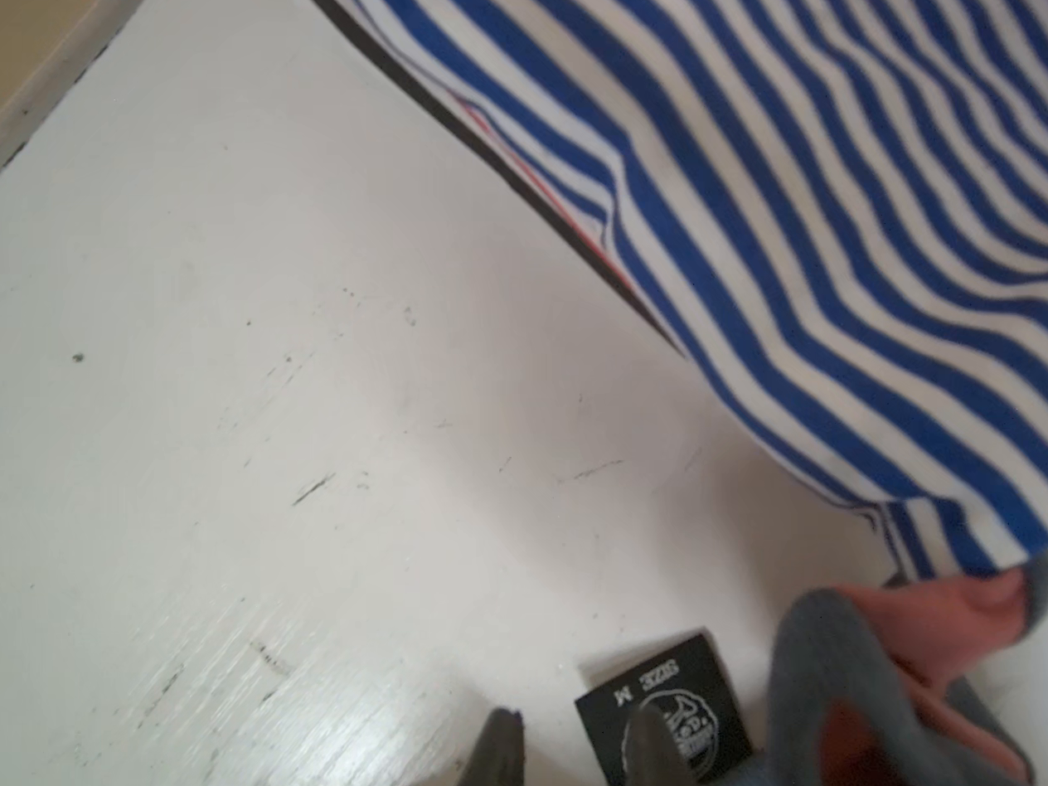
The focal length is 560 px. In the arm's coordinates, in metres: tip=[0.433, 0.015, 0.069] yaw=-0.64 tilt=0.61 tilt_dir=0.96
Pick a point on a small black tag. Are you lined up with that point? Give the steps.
Small black tag: pixel (675, 681)
Going straight down, the gripper lands at: (576, 655)
Error right in the image: about 0.026 m
Error up in the image: about -0.004 m
Image right, in the arm's axes = (cos(yaw), sin(yaw)) = (cos(-0.64), sin(-0.64)) = (0.802, -0.597)
Image up, in the arm's axes = (-sin(yaw), cos(yaw)) = (0.597, 0.802)
Move = error right * image right + error up * image up = 0.026 * (0.802, -0.597) + (-0.004) * (0.597, 0.802) = (0.018, -0.019) m
New position = tip + move = (0.433, 0.015) + (0.018, -0.019) = (0.451, -0.004) m
Distance to move = sqrt(0.018^2 + (-0.019)^2) = 0.026 m
Lined up (within 0.02 m)? 0.026 >= 0.02, so no
